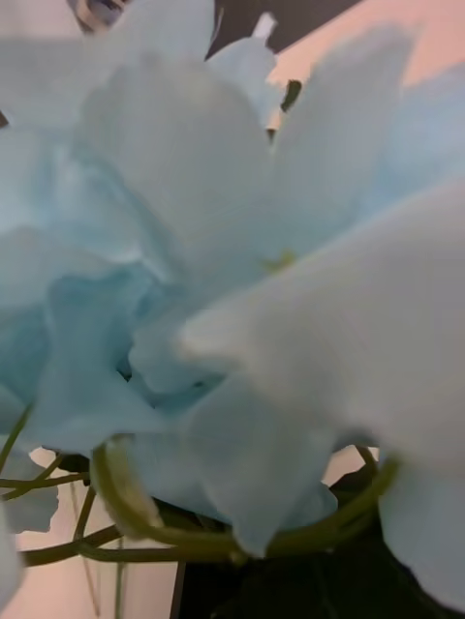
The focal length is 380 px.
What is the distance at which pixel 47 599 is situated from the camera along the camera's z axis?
49.3 centimetres

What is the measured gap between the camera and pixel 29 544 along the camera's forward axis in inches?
21.53

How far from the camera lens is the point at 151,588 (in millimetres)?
385

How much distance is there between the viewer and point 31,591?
1.710 feet
